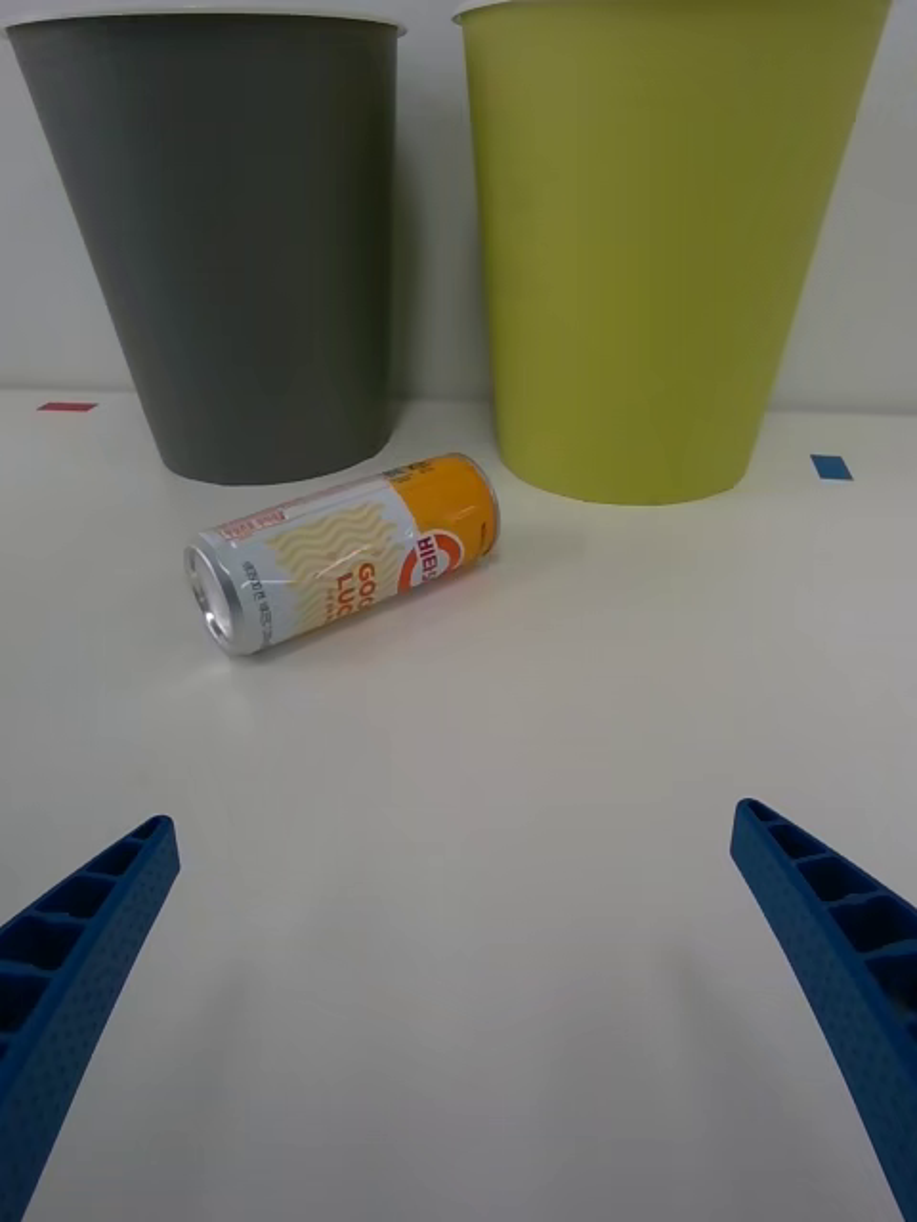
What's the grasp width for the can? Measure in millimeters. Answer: Looks like 52 mm.
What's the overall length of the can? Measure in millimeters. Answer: Looks like 136 mm.
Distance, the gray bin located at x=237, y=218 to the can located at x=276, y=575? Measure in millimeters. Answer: Approximately 194 mm.
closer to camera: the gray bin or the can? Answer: The can is closer to the camera.
